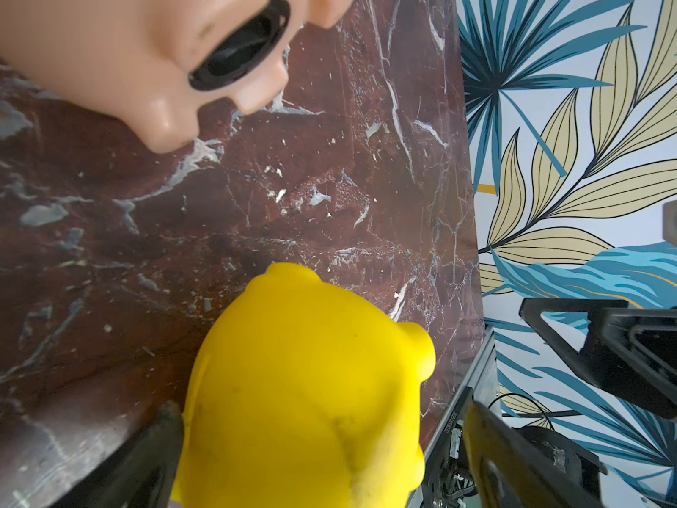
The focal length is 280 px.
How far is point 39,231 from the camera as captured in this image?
100 millimetres

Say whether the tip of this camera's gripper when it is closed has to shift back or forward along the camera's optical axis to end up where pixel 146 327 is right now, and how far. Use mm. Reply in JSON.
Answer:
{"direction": "forward", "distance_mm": 32}

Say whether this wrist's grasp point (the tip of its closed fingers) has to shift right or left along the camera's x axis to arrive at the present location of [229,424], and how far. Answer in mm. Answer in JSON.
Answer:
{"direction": "left", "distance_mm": 30}

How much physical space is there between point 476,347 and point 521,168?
0.339 m

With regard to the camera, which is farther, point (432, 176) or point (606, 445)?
point (606, 445)

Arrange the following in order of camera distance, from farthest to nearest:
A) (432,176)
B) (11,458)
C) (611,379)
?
(432,176) > (611,379) > (11,458)

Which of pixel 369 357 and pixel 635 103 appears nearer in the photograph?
pixel 369 357

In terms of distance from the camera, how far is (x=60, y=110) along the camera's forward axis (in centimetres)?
10.6

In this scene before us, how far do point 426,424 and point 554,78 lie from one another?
0.582m

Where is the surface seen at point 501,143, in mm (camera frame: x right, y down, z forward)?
(324, -206, 589)

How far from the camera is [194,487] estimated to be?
0.088 meters

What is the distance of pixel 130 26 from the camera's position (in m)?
0.063

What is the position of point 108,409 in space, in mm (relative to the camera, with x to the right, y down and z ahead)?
(-98, 62, 115)

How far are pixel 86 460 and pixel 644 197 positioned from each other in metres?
0.727

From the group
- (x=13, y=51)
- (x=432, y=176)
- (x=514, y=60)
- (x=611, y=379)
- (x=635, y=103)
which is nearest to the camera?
(x=13, y=51)

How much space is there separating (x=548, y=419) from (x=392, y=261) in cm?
61.2

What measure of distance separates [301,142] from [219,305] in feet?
0.408

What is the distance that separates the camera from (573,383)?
60.5 centimetres

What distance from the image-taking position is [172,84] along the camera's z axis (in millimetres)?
89

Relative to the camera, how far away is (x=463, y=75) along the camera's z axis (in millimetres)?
548

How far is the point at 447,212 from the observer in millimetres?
458

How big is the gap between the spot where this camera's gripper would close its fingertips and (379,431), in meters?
0.020

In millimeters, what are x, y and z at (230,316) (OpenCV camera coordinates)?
(-43, 23, 109)

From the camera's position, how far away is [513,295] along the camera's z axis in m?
0.635

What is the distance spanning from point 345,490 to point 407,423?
0.031 m

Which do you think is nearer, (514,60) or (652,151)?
(652,151)

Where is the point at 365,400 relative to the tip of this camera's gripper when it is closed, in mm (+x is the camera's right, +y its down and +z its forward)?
(14, -4, 1)
